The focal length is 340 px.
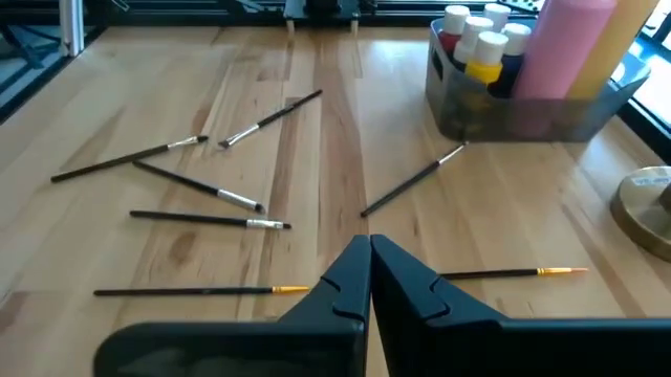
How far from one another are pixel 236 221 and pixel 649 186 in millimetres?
363

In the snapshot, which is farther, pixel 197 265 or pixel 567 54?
pixel 567 54

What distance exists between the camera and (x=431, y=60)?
40.1cm

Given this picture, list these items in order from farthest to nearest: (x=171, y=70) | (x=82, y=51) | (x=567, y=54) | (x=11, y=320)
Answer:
(x=82, y=51) → (x=171, y=70) → (x=567, y=54) → (x=11, y=320)

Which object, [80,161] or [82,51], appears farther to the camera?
[82,51]

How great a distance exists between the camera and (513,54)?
334 millimetres

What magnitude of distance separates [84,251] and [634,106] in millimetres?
581

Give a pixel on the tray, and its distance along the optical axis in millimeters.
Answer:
[524, 119], 346 millimeters

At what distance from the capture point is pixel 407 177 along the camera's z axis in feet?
1.095

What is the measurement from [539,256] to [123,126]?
440 millimetres

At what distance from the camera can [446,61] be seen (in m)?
0.337

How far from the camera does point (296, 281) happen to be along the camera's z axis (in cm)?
25.6

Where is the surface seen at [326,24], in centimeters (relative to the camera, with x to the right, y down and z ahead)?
(-2.7, -27.4, 56.6)

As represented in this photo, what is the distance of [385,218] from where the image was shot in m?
0.298

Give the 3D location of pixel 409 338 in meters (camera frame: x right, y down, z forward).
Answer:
(0.013, 0.030, 0.067)

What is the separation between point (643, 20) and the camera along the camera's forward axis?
0.302 meters

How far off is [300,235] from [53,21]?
614 millimetres

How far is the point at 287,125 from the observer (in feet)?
1.270
